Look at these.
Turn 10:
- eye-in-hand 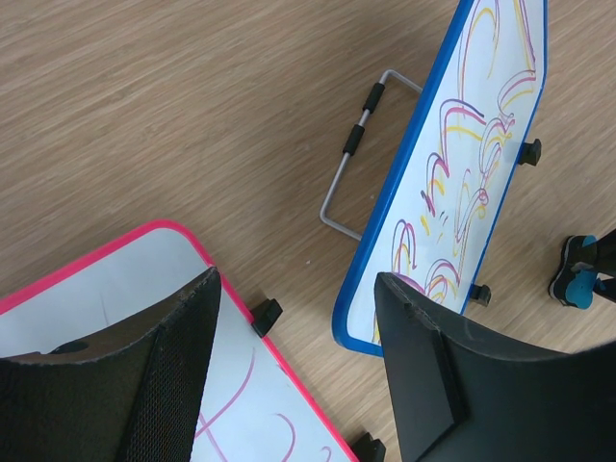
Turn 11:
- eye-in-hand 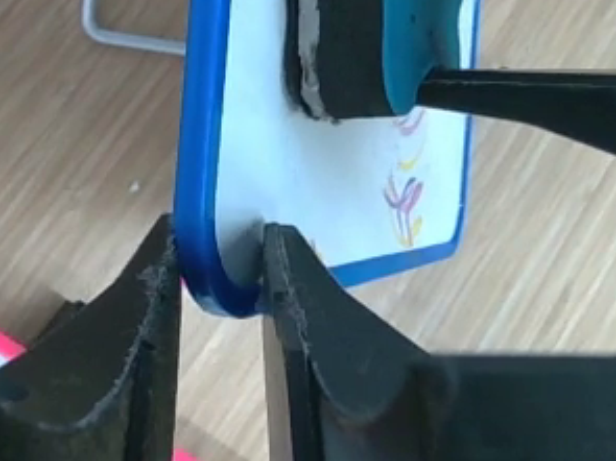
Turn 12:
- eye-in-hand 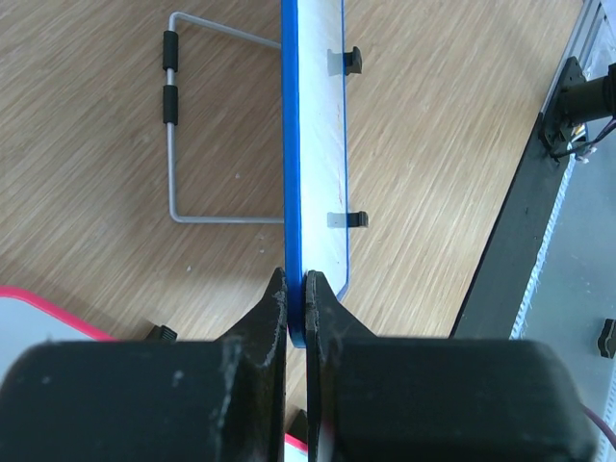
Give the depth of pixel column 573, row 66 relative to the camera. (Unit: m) 0.645
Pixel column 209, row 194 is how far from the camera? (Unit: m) 0.288
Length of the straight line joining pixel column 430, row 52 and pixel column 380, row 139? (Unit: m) 0.145
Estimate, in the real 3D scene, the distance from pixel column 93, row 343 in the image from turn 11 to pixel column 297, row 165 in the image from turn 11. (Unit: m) 0.080
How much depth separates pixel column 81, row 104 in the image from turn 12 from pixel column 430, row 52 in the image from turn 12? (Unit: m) 0.203
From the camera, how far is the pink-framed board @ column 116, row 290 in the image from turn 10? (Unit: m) 0.217
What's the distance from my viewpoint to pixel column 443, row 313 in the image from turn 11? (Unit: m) 0.348
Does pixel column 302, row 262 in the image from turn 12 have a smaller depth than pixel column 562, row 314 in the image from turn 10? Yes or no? yes
